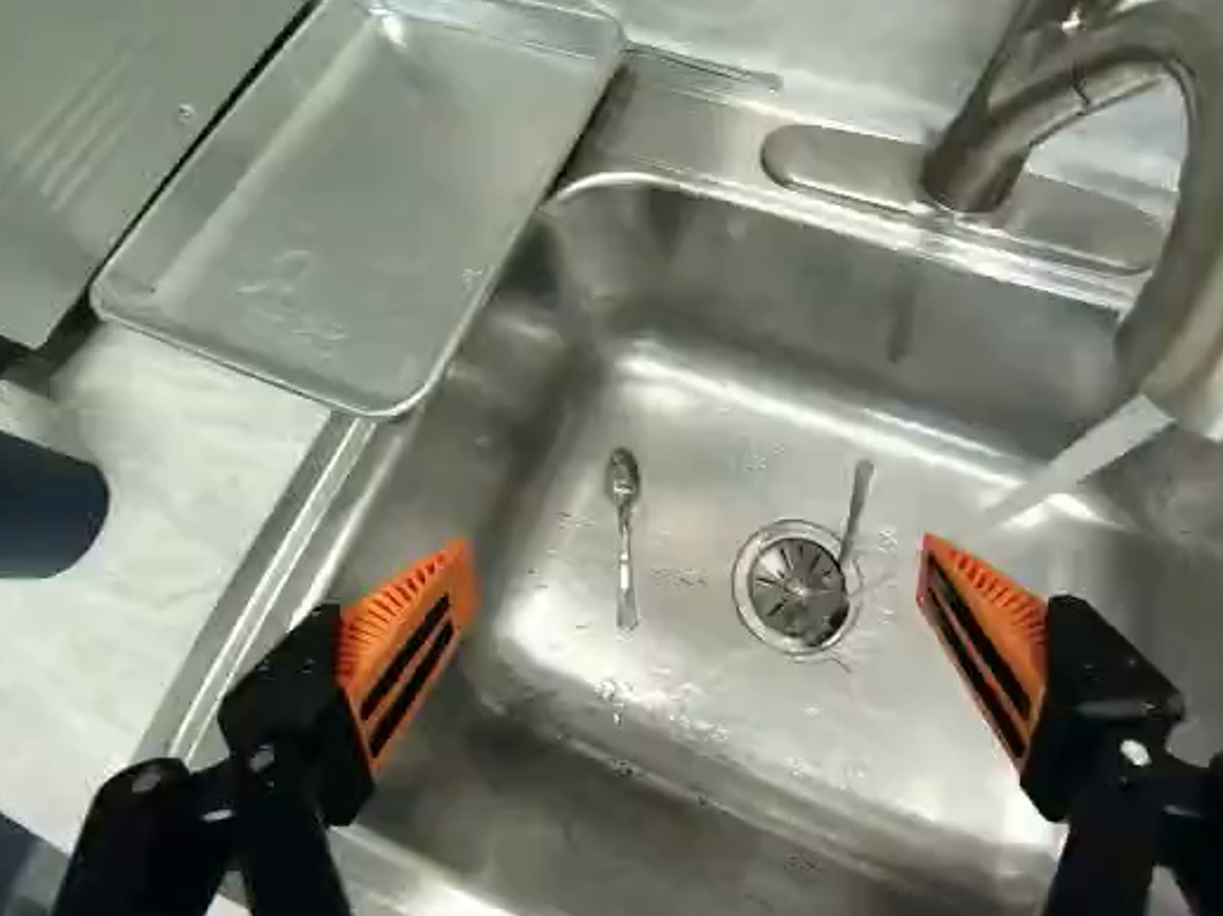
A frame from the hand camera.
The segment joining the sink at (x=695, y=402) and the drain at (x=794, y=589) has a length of 19.4 cm.
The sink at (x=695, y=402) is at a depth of 54.4 cm.
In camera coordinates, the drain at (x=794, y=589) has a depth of 50.7 cm.
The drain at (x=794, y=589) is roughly 10.2 cm across.
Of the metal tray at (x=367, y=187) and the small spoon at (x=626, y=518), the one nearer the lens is the metal tray.
